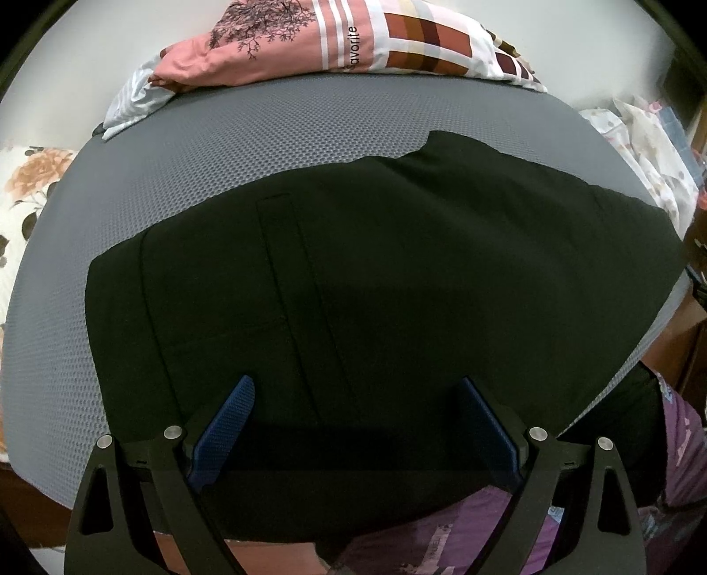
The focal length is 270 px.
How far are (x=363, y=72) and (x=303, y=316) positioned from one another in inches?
15.94

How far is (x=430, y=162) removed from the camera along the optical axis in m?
0.169

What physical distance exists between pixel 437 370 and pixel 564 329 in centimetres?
9.9

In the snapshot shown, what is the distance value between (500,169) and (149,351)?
0.266 meters

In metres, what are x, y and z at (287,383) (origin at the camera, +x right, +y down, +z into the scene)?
(-0.028, 0.035, 0.107)

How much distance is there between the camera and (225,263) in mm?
114

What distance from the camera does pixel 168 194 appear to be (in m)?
0.188

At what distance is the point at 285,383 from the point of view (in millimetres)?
107

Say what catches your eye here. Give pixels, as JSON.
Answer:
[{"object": "grey mesh mattress", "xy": [248, 146]}, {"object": "pink patterned pillow", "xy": [335, 44]}]

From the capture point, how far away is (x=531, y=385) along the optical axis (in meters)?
0.119

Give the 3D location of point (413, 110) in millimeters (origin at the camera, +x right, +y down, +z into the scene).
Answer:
(69, -221, 260)

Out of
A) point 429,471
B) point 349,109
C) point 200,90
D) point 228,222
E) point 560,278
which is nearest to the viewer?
point 429,471

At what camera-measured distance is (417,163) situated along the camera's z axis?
0.550 ft

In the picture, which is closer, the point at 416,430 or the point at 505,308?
the point at 416,430

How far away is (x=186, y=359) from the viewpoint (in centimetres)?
10.0

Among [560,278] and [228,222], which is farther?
[560,278]

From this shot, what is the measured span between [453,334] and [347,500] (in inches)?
3.48

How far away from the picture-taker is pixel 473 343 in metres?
0.122
